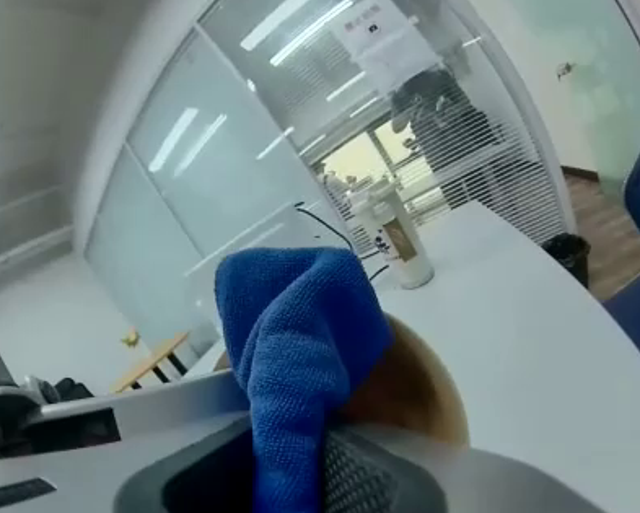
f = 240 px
farthest of the spot at [197, 85] and the cloth at [293, 357]: the spot at [197, 85]
camera distance the spot at [158, 227] minus the spot at [355, 173]: 58cm
direct distance the spot at [158, 227]–the cloth at [293, 357]: 224cm
the spot at [298, 311] camera distance: 8cm
